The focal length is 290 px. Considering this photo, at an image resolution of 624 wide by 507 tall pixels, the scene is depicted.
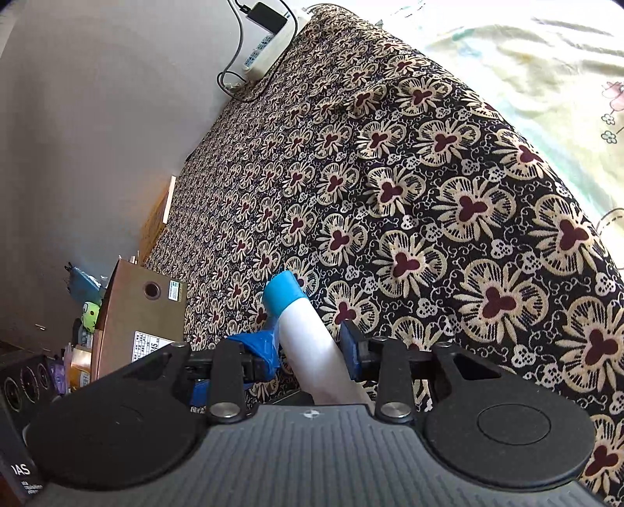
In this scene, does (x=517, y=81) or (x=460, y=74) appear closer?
(x=517, y=81)

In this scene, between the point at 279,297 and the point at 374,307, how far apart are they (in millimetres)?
54

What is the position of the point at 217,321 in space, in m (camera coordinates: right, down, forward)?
(-0.103, 0.071, 0.295)

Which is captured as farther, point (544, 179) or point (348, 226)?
point (348, 226)

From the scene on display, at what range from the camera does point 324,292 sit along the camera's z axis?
19.1cm

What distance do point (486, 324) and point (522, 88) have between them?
290 millimetres

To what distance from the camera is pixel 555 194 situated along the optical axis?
99 millimetres

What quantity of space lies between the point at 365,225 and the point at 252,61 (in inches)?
17.83

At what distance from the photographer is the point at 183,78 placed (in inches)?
20.33

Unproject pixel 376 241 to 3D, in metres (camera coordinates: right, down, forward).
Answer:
(0.037, -0.008, 0.171)

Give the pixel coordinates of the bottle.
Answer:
[307, 343]

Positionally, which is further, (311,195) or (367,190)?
(311,195)

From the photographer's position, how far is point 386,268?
16.2 cm

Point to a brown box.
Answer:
(136, 316)

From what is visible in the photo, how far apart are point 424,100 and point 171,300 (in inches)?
14.71

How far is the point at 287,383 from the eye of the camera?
19.1 cm

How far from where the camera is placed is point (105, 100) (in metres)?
0.49

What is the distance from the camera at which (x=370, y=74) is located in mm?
228

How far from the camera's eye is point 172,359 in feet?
0.25
